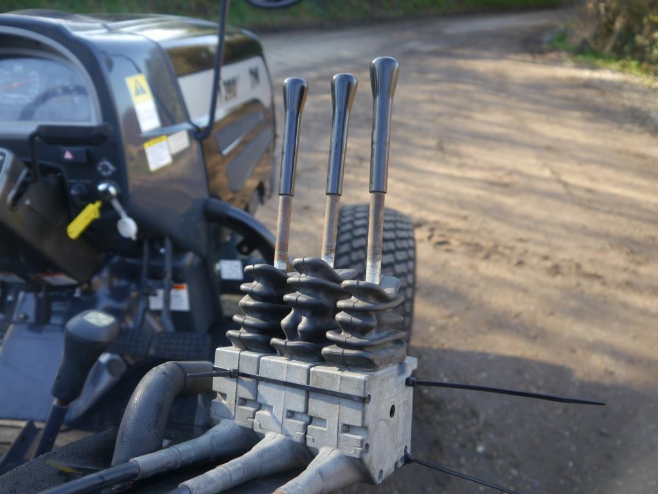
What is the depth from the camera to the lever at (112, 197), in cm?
92.0
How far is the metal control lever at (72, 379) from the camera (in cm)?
57.0
